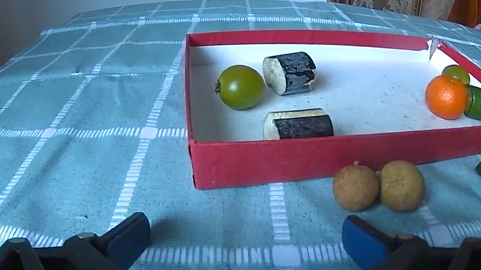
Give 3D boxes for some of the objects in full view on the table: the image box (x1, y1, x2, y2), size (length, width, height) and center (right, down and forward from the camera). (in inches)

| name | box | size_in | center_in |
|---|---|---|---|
| brown longan fruit | [332, 162, 380, 212] | [1.0, 0.6, 0.9] | [2.4, 1.2, 6.3] |

